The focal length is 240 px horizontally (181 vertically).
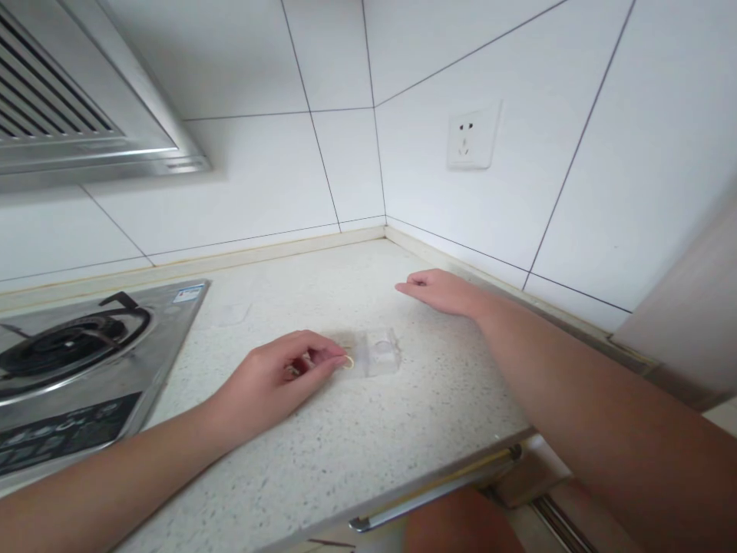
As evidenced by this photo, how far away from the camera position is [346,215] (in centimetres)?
62.5

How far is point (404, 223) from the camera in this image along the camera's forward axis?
58.4cm

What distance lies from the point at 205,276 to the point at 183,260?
0.078 m

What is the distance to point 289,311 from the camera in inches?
15.74

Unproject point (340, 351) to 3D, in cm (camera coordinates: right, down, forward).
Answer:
(-2.7, 9.9, 23.9)

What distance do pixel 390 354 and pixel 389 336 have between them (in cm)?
3.4

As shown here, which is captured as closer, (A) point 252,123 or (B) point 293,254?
(A) point 252,123

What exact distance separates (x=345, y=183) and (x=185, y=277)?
0.485 metres

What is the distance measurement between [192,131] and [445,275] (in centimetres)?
54.0

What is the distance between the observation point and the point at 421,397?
0.240m

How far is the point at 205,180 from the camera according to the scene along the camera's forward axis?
0.489m

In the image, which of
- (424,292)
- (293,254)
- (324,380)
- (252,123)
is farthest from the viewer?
(293,254)

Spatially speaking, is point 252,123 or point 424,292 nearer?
point 424,292

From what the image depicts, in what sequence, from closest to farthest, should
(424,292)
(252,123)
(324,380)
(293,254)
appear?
(324,380) < (424,292) < (252,123) < (293,254)

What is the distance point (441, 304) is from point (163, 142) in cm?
56.6

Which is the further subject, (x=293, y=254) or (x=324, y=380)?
(x=293, y=254)

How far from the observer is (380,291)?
426mm

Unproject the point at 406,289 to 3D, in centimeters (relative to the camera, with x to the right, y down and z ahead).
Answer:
(5.4, 2.4, 34.6)

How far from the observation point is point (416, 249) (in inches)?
21.05

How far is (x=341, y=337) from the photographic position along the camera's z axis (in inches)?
12.94

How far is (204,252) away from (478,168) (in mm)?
620

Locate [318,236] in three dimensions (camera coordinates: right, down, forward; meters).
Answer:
(-0.133, -0.143, 0.640)

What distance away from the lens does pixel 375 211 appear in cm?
64.1
